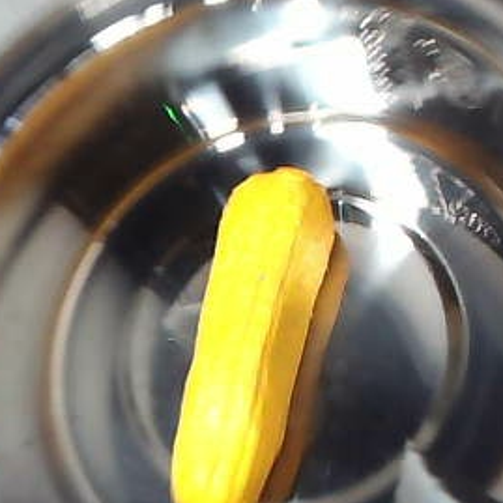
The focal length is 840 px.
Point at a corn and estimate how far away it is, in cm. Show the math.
Location: (277, 230)
Endpoints: (196, 341), (298, 366)
Size in pixels = √((298 − 196)² + (366 − 341)²) = 105 px
Actual size ≈ 3.7 cm
Distance = focal length × actual size ÷ size in pixels = 840 × 3.7 ÷ 105 = 29.6 cm
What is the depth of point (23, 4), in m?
0.53
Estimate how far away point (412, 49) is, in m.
0.29
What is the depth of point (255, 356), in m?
0.28
